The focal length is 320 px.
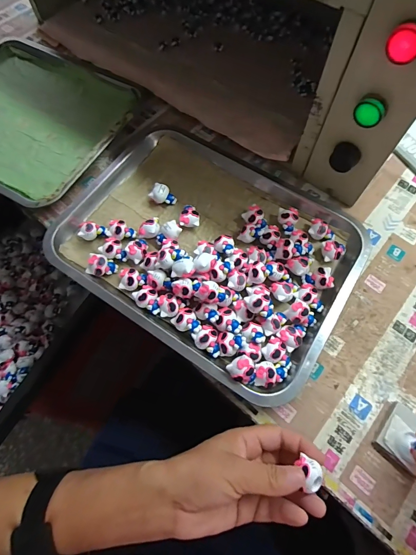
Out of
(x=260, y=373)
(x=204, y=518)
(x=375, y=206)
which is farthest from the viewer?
(x=375, y=206)

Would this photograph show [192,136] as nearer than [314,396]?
No

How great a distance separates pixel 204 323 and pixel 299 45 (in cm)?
49.5

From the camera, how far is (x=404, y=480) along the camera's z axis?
0.324 meters

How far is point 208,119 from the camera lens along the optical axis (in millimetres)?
482

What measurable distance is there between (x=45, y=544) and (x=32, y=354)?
0.341m

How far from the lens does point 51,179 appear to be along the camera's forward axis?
44.9 cm

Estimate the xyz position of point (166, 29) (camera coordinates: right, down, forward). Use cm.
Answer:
(-7.3, -43.9, 55.4)

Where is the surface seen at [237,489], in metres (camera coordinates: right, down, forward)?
(0.023, 0.165, 0.260)

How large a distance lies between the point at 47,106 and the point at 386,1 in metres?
0.479

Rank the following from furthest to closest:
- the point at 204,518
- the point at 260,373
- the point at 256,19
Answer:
the point at 256,19 → the point at 260,373 → the point at 204,518

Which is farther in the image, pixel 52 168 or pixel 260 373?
pixel 52 168

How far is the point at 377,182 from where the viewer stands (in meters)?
0.448

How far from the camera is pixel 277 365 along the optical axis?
349 mm

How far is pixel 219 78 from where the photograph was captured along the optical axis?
0.512m

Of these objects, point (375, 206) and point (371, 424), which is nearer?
point (371, 424)

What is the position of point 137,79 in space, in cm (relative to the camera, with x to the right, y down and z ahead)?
(-11.1, -31.3, 49.9)

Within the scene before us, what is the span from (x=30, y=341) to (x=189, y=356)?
0.383m

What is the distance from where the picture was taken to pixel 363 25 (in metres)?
0.266

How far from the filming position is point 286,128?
471mm

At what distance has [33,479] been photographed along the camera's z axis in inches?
11.78

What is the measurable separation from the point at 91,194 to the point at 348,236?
1.117 feet

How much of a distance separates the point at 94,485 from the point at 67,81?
0.563 metres
